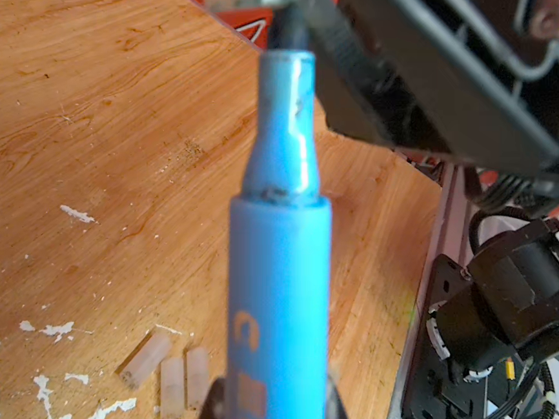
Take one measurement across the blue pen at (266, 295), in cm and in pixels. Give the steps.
Actual size ≈ 1.4 cm
Edges: (228, 294), (329, 297)
Size in pixels = √((329 - 228)² + (297 - 294)²) = 101 px
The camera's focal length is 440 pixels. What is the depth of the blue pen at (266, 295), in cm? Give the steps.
Distance from the camera = focal length · actual size / size in pixels = 440 · 1.4 / 101 = 6.1 cm
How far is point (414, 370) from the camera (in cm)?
38.8
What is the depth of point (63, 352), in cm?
28.8
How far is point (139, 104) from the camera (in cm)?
47.0
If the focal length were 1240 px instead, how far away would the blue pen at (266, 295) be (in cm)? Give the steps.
Distance from the camera = focal length · actual size / size in pixels = 1240 · 1.4 / 101 = 17.2 cm
